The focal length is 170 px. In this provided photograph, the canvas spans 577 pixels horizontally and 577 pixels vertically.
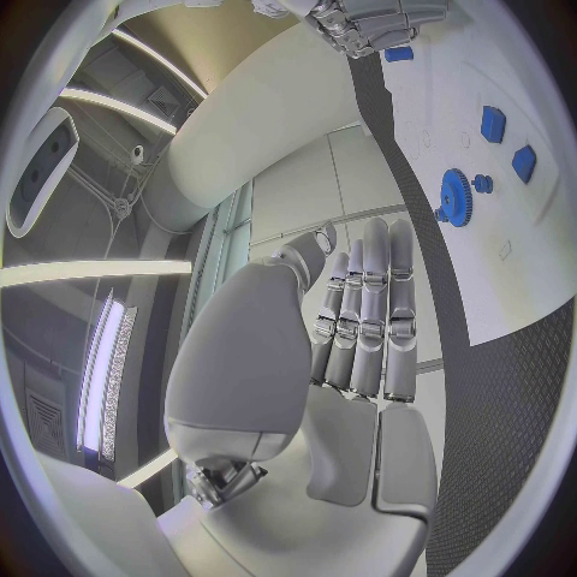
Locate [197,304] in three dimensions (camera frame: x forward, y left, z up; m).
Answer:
(1.315, 0.845, -0.107)

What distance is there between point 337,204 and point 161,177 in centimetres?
166.8

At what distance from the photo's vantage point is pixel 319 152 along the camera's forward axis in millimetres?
1394

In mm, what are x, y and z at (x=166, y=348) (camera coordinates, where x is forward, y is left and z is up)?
(1218, 1171, -436)

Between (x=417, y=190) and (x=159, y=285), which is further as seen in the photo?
(x=159, y=285)

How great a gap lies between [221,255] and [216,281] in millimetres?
227

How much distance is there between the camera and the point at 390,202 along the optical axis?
101.0 centimetres

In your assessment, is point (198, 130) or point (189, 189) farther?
point (189, 189)

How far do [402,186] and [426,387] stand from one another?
2.965 ft

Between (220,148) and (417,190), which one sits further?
(220,148)

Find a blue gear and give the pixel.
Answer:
(454,196)

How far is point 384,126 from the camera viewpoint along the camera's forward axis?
1.087ft

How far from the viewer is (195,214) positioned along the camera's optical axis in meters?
1.546

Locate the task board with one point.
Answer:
(529, 277)

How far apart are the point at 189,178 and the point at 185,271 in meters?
0.710

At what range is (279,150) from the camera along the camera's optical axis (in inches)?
46.23

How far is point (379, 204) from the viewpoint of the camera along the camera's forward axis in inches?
40.98

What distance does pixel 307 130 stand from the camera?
41.28 inches

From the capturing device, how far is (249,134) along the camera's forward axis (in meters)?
1.028
